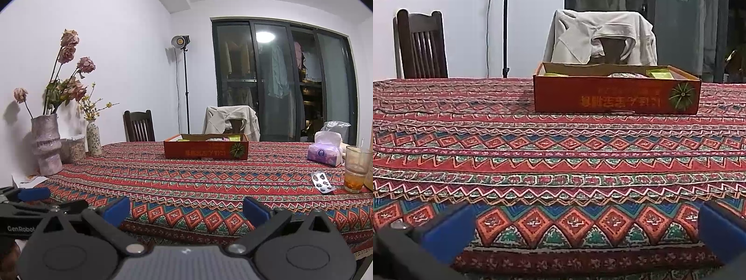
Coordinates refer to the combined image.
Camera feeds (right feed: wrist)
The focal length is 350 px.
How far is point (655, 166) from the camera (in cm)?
42.5
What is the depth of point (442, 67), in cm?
141.6
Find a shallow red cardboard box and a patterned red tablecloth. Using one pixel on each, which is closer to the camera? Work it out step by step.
Shallow red cardboard box: pixel (617, 95), depth ≈ 65.6 cm
Patterned red tablecloth: pixel (543, 162), depth ≈ 42.9 cm
Depths: 42.9 < 65.6
Closer to the camera: patterned red tablecloth
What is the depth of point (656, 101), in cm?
66.4
